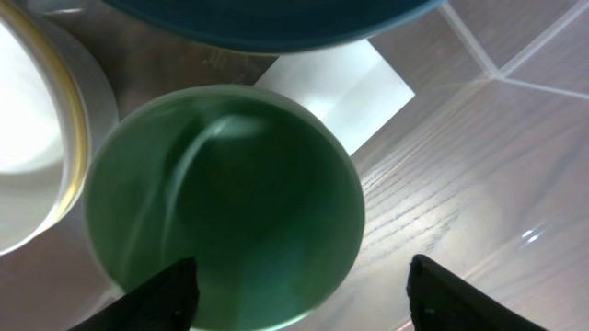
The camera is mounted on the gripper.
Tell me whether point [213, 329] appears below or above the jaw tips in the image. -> below
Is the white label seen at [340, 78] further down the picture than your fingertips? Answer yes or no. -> no
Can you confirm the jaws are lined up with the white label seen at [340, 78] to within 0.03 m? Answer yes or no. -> no
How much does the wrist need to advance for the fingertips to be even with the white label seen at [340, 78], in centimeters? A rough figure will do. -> 11 cm
